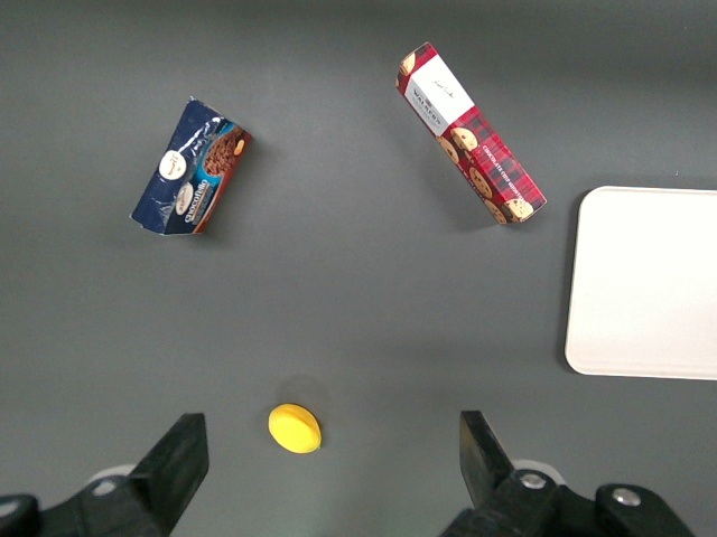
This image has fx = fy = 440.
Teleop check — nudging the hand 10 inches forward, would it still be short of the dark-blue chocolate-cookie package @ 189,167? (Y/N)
Y
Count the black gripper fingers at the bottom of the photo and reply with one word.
Two
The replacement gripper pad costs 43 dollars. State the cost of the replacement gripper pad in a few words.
43 dollars
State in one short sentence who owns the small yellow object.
I can't tell from the photo who owns the yellow object.
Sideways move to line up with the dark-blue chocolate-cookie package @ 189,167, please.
6.9 inches left
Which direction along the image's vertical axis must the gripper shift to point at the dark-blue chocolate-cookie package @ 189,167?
Up
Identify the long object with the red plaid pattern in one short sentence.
It is a box of cookies.
